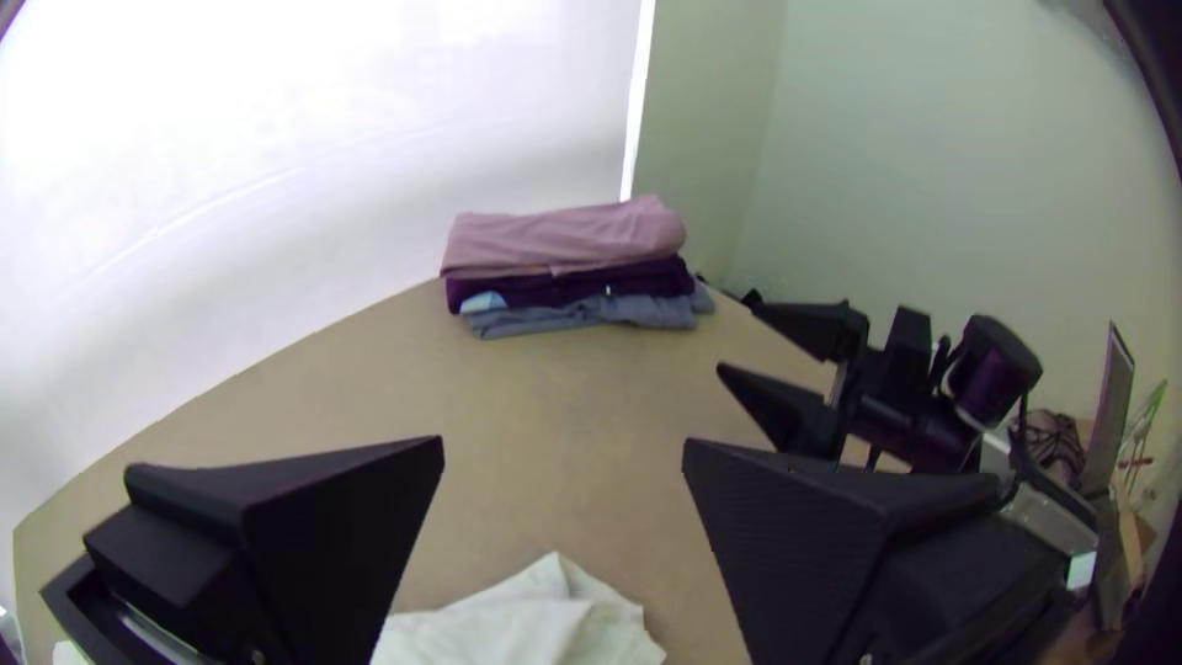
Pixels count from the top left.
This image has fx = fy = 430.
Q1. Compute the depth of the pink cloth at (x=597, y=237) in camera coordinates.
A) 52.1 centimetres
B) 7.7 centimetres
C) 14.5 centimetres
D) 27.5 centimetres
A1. A)

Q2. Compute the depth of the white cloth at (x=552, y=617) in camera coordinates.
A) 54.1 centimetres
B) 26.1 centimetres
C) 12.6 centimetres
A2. B)

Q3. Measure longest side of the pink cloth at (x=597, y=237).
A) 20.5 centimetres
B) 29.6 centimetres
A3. B)

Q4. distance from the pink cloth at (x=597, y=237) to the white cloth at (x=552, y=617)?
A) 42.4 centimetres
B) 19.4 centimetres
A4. A)

